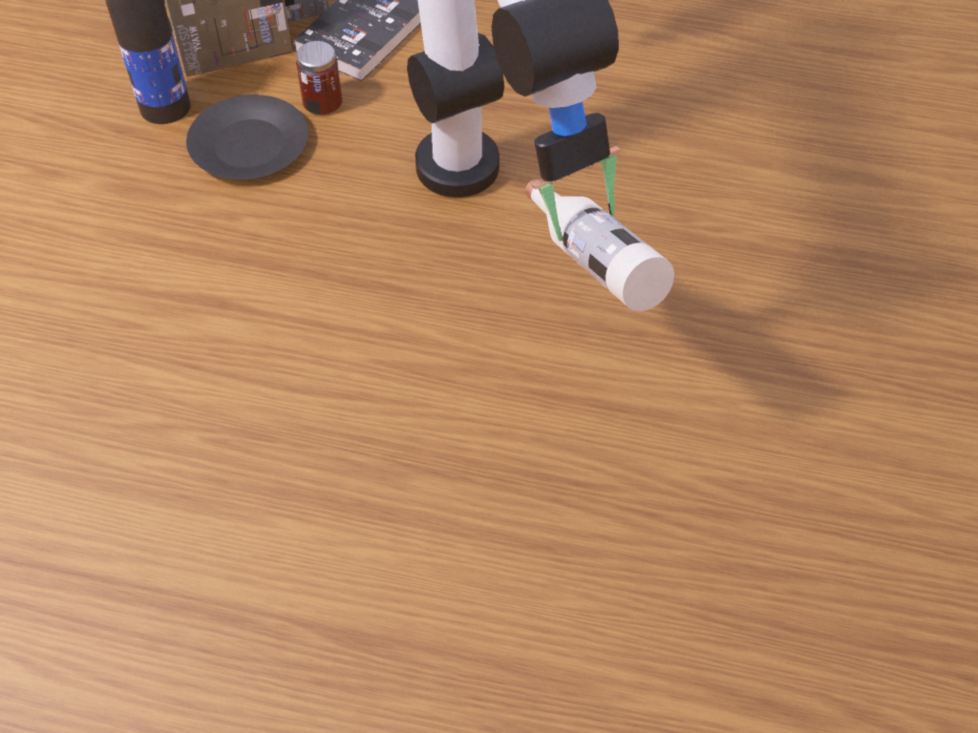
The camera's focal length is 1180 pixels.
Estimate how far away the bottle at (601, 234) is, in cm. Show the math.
True size ≈ 7.1 cm
Endpoints: (578, 261), (614, 219)
Apparent size = sqrt((614 - 578)^2 + (261 - 219)^2) = 55 px
Depth = focal length * true size / apparent size = 1180 * 7.1 / 55 = 152.3 cm
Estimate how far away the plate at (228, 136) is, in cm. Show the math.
True size ≈ 20.2 cm
Endpoints: (186, 136), (307, 136)
Apparent size = 307 - 186 = 121 px
Depth = focal length * true size / apparent size = 1180 * 20.2 / 121 = 197.0 cm
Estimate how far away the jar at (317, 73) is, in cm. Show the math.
True size ≈ 12.2 cm
Endpoints: (314, 41), (323, 114)
Apparent size = sqrt((323 - 314)^2 + (114 - 41)^2) = 74 px
Depth = focal length * true size / apparent size = 1180 * 12.2 / 74 = 194.5 cm
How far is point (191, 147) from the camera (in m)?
1.976
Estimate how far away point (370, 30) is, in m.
2.139
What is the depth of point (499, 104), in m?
2.067
